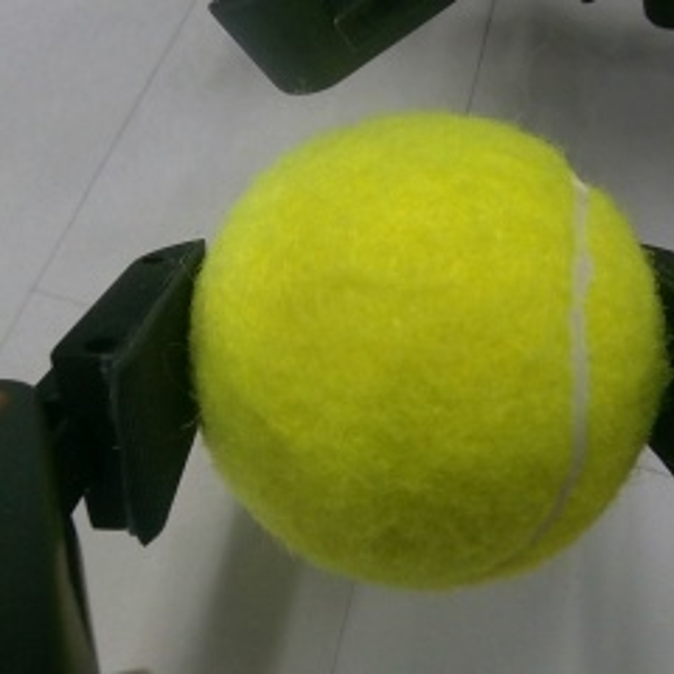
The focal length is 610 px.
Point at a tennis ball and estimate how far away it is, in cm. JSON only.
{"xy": [431, 363], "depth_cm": 5.8}
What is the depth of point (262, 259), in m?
0.06
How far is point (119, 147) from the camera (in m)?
0.17
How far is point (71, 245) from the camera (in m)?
0.15
